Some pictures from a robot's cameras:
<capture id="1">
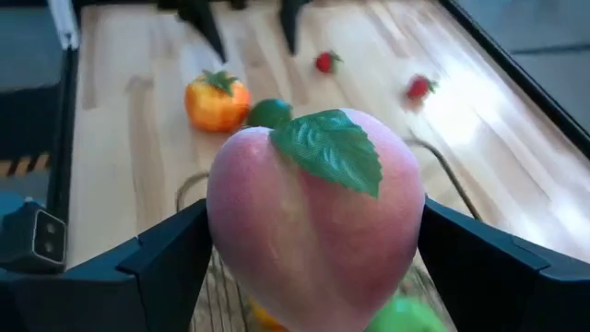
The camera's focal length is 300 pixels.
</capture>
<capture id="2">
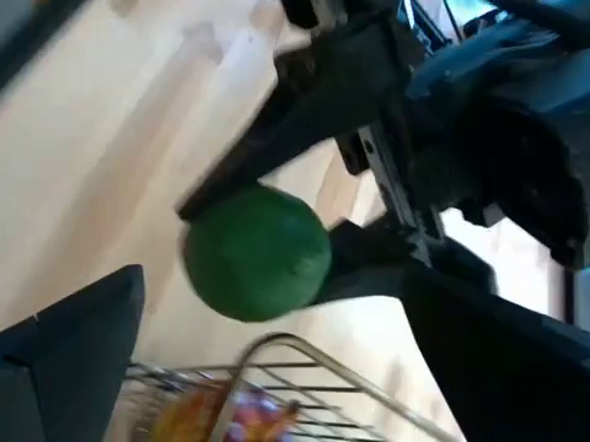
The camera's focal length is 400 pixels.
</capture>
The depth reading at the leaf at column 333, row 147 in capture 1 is 8.4 cm.
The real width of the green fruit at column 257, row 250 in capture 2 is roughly 4.9 cm.
